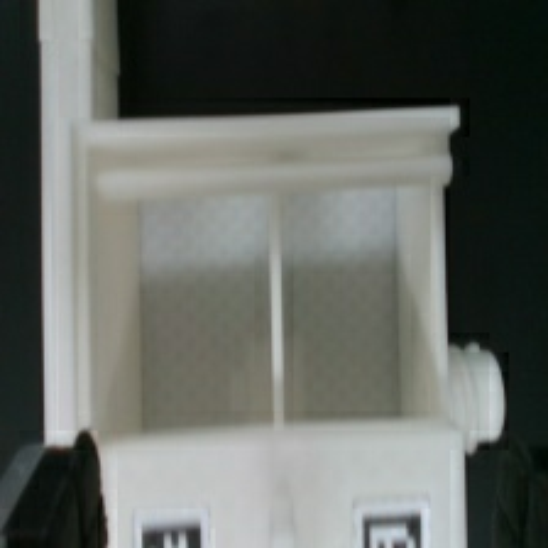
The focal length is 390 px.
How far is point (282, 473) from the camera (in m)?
0.132
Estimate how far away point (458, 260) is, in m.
0.192
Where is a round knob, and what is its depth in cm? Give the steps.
Pixel: (473, 387)
Endpoints: (448, 398), (505, 398)
Size in pixels = 505 - 448 = 57 px
Real size: about 2.4 cm
Distance from the camera = focal length * real size / size in pixels = 390 * 2.4 / 57 = 16.4 cm
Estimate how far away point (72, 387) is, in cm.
13.6
